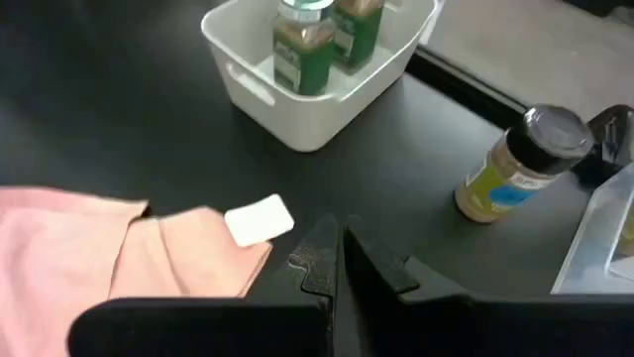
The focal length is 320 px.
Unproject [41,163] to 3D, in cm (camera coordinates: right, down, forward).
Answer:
(-24.7, -1.1, 28.7)

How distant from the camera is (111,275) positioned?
8.98 inches

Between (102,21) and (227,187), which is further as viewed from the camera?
(102,21)

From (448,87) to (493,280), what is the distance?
0.210 meters

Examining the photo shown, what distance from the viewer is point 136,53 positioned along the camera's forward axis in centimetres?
36.5

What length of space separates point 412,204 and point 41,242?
11.57 inches

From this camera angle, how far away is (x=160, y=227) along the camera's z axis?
10.00 inches

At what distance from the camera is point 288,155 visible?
30.6 cm

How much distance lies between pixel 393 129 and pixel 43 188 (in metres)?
0.314

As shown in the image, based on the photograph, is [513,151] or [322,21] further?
[322,21]

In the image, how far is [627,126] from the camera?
0.298 m

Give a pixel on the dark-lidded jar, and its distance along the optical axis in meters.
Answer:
(520, 164), 0.211 meters

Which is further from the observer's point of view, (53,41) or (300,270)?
(53,41)

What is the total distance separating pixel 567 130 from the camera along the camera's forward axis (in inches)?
7.89

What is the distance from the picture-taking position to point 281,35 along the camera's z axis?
10.72 inches

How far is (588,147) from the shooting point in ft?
0.637

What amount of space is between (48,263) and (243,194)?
0.476 feet

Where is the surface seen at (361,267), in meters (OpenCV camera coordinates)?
(0.012, 0.023, 0.082)
